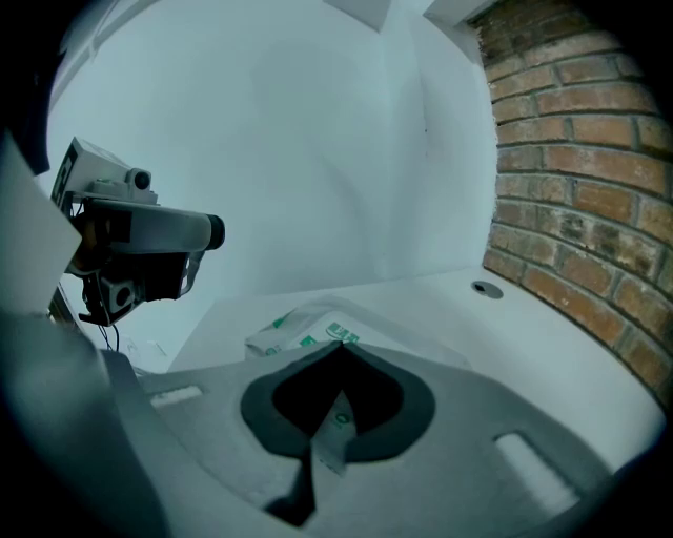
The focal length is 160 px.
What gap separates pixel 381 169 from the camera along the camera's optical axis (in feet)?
1.241

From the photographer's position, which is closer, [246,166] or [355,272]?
[246,166]

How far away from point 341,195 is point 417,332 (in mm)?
355

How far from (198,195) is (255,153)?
204 mm

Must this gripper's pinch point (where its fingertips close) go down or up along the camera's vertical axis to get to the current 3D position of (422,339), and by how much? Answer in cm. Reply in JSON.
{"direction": "down", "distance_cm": 4.1}

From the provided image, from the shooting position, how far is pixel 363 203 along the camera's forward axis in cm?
40.9

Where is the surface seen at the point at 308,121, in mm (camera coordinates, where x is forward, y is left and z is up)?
(309, 73, 360)

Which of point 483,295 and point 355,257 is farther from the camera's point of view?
point 355,257

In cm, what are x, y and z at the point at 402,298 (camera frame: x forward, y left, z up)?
(26.0, -11.1, -5.6)

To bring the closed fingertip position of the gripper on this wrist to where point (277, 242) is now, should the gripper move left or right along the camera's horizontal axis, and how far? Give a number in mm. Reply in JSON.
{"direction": "left", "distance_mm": 163}

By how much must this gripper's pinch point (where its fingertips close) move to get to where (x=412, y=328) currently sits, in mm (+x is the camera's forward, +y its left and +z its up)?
(90, -108, -32)

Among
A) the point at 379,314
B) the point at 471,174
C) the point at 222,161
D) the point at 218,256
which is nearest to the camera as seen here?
the point at 379,314

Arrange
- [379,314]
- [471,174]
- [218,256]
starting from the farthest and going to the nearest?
[218,256] > [471,174] > [379,314]

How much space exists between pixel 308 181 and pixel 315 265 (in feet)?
0.764

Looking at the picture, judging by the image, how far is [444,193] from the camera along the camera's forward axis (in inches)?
10.72

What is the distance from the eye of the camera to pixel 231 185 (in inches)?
13.72

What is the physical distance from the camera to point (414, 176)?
0.289m

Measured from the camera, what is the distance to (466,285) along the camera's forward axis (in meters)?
0.275

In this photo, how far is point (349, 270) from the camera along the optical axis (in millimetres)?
483

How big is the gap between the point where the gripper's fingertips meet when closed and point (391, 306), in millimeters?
166

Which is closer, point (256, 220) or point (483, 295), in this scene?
point (483, 295)

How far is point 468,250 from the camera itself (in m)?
0.322

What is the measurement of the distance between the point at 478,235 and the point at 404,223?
7.52 inches

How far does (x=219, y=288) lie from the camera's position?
0.461 metres

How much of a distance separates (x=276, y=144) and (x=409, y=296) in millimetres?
459

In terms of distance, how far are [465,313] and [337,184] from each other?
0.393m

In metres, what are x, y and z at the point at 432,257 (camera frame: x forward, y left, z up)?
(0.326, -0.213, 0.019)
